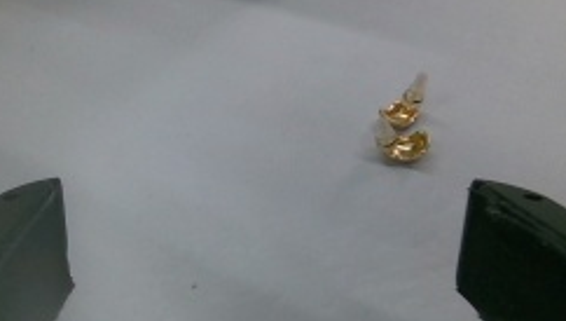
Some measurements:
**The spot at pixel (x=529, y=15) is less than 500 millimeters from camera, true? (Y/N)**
Y

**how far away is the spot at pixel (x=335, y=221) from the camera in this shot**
148 millimeters

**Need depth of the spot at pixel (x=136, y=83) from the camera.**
186 millimeters

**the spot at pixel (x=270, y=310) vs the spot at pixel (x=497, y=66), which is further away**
the spot at pixel (x=497, y=66)

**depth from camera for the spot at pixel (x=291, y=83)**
183 millimeters

